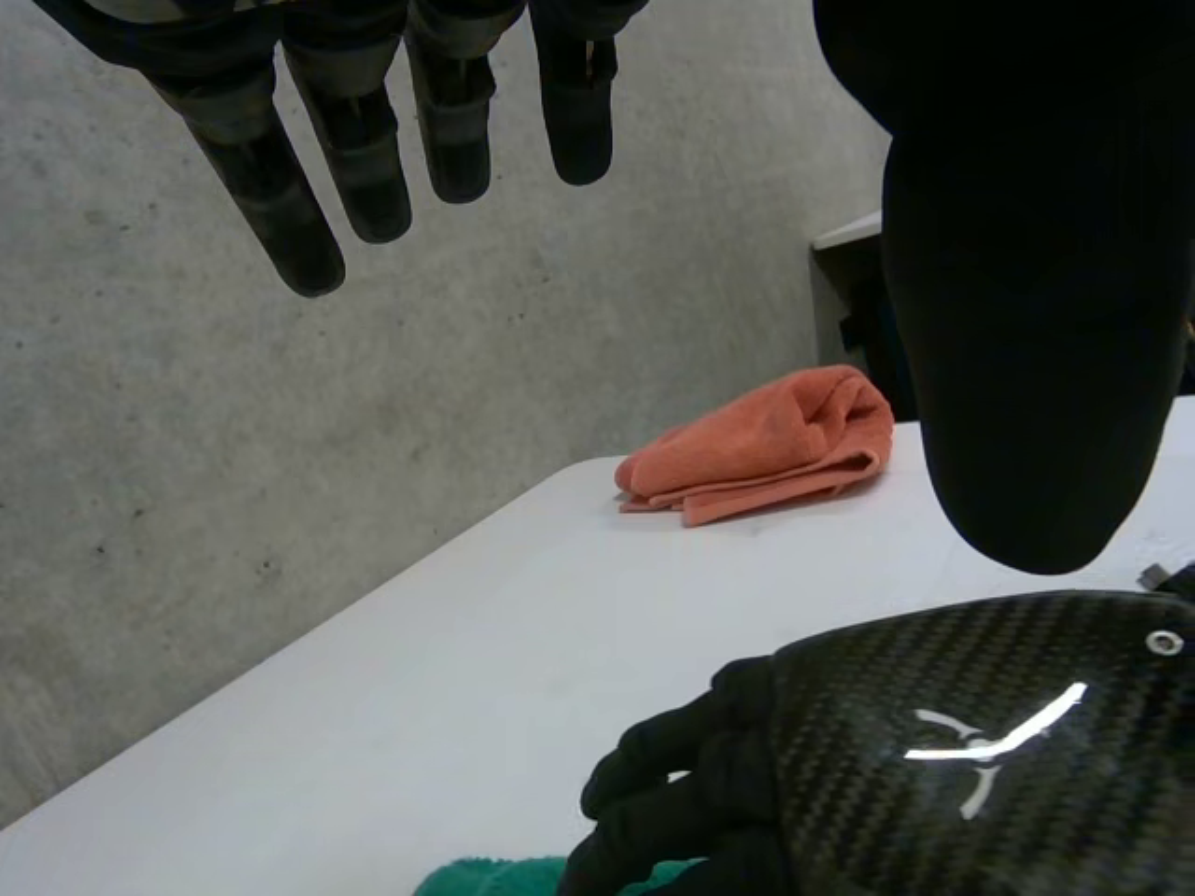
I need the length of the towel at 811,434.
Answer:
26.5 cm
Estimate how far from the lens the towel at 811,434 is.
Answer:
60.9 cm
